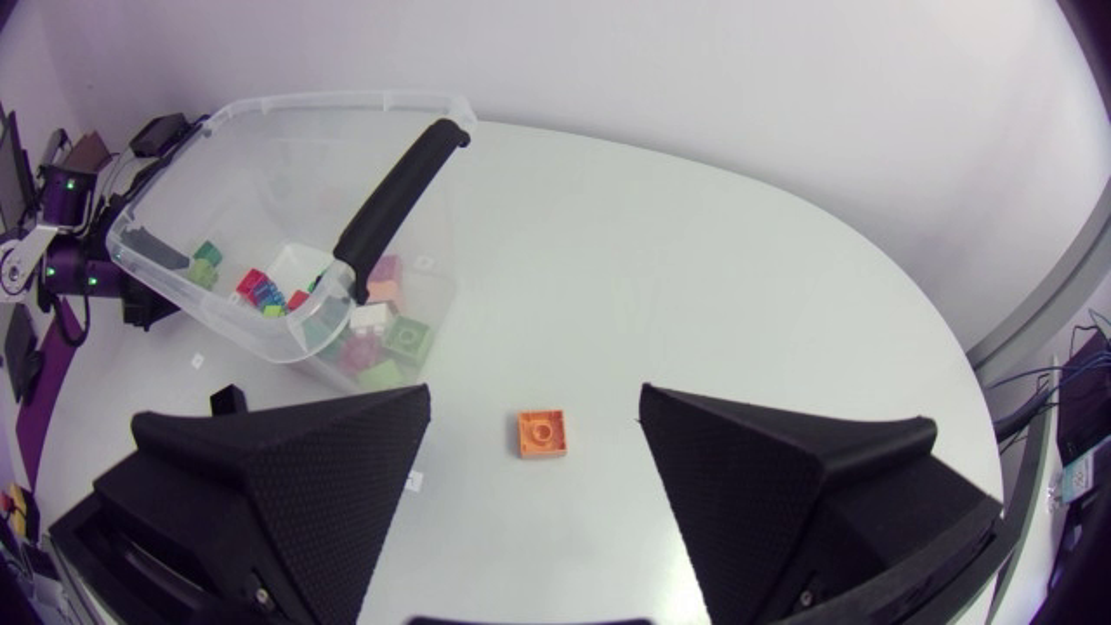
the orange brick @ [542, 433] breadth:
0.03 m
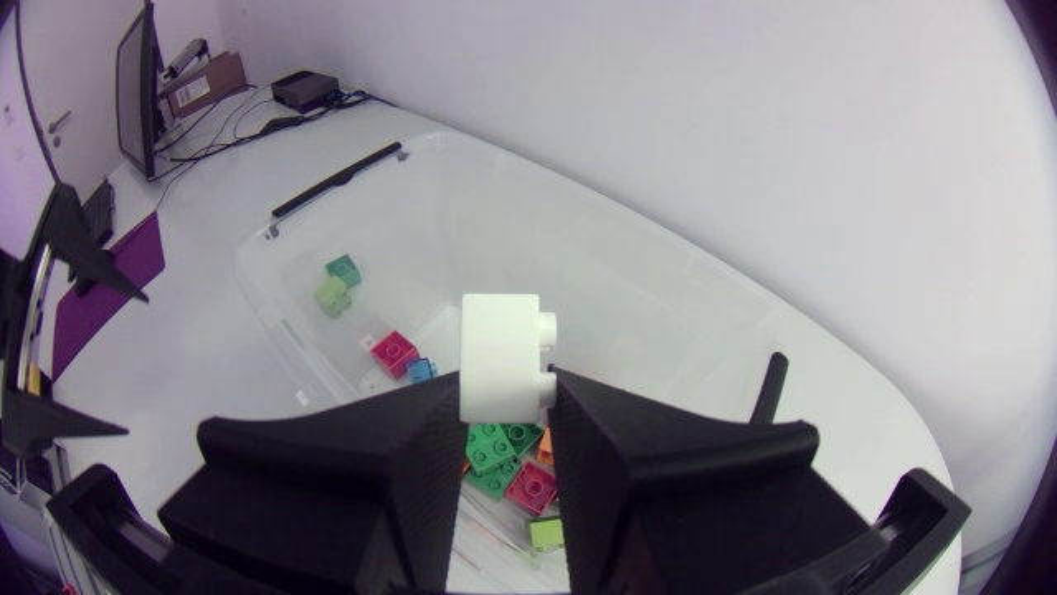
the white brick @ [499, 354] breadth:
0.02 m
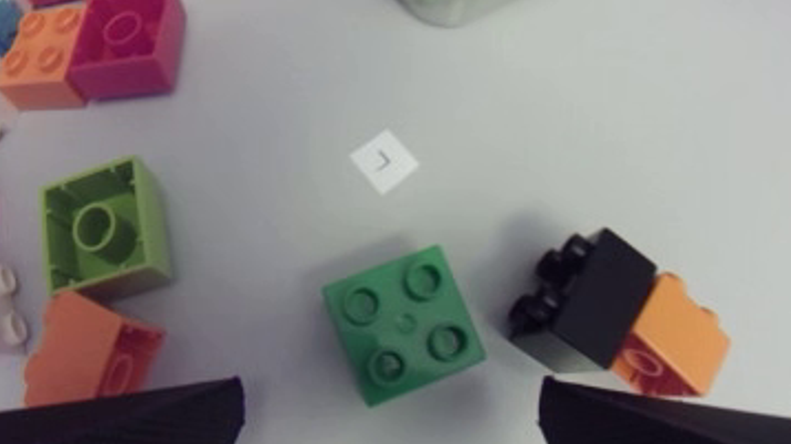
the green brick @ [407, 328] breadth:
0.03 m
